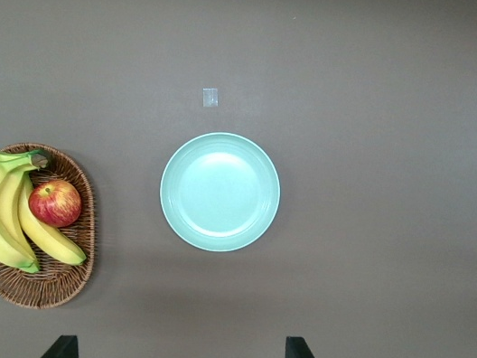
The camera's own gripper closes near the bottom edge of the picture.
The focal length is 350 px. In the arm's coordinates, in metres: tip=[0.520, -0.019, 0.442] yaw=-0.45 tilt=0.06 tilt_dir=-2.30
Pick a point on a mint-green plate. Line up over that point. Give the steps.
Mint-green plate: at (219, 185)
Spot straight below the gripper: (203, 211)
Offset right in the picture ~ 0.028 m
Offset up in the picture ~ 0.043 m
Picture right, in the arm's axes = (cos(yaw), sin(yaw)) = (cos(-0.45), sin(-0.45)) = (0.900, -0.435)
Picture up, in the arm's axes = (-sin(yaw), cos(yaw)) = (0.435, 0.900)
Move = offset right * picture right + offset up * picture up = 0.028 * (0.900, -0.435) + 0.043 * (0.435, 0.900) = (0.044, 0.027) m
Goal = tip + move = (0.520, -0.019) + (0.044, 0.027) = (0.564, 0.008) m
Distance to move = sqrt(0.044**2 + 0.027**2) = 0.052 m
Lined up before the move (within 0.02 m)? 0.052 >= 0.02, so no
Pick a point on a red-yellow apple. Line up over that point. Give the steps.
Red-yellow apple: at (54, 201)
Spot straight below the gripper: (203, 211)
Offset right in the picture ~ -0.229 m
Offset up in the picture ~ 0.030 m
Picture right, in the arm's axes = (cos(yaw), sin(yaw)) = (cos(-0.45), sin(-0.45)) = (0.900, -0.435)
Picture up, in the arm's axes = (-sin(yaw), cos(yaw)) = (0.435, 0.900)
Move = offset right * picture right + offset up * picture up = -0.229 * (0.900, -0.435) + 0.030 * (0.435, 0.900) = (-0.193, 0.127) m
Goal = tip + move = (0.520, -0.019) + (-0.193, 0.127) = (0.327, 0.108) m
Distance to move = sqrt((-0.193)**2 + 0.127**2) = 0.231 m
Lined up before the move (within 0.02 m)? 0.231 >= 0.02, so no
